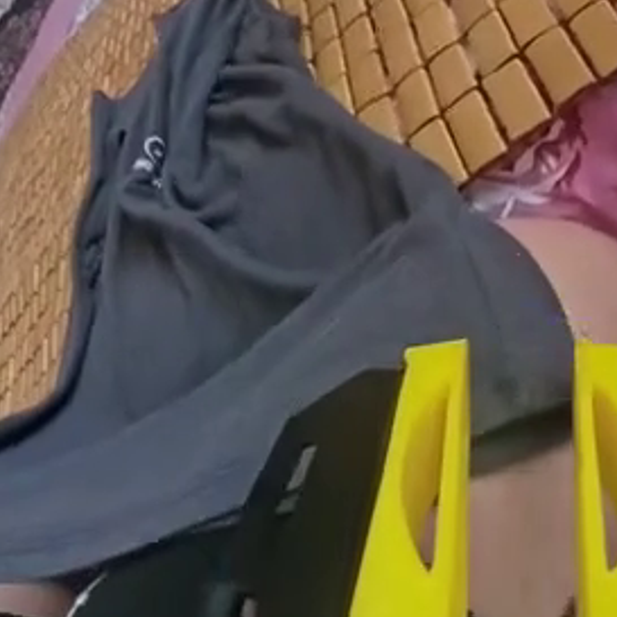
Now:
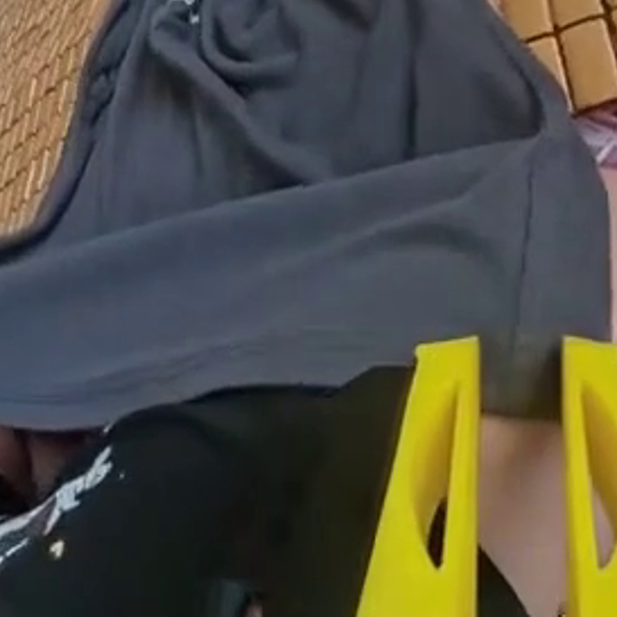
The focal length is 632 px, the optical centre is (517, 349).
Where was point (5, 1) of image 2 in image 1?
[1, 200]
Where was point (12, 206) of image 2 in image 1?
[34, 381]
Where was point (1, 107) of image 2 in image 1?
[11, 295]
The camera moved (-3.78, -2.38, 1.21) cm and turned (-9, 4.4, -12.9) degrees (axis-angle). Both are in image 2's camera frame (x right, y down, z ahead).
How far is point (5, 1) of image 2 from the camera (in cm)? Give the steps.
In image 1: (1, 200)
Lens distortion: too large to triangulate
Depth ≈ 57.0 cm
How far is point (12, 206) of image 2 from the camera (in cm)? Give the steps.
In image 1: (34, 381)
Lens distortion: too large to triangulate
Depth ≈ 39.0 cm
